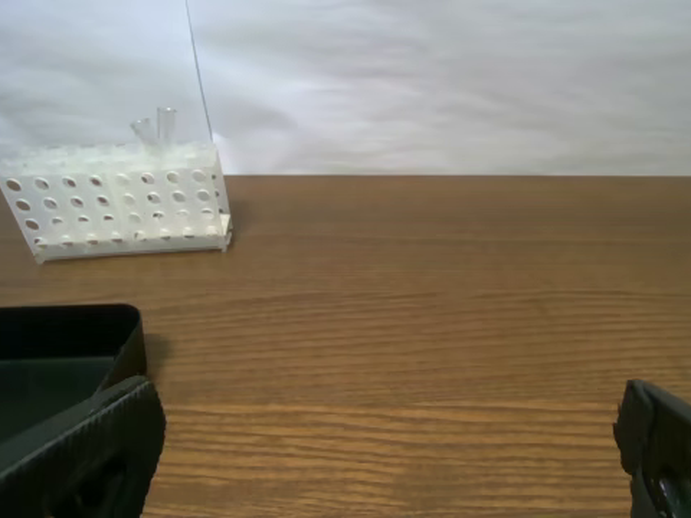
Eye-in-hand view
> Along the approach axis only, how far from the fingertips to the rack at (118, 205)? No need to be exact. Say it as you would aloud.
thirty-three centimetres
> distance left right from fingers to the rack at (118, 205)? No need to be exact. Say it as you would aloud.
left twenty-six centimetres
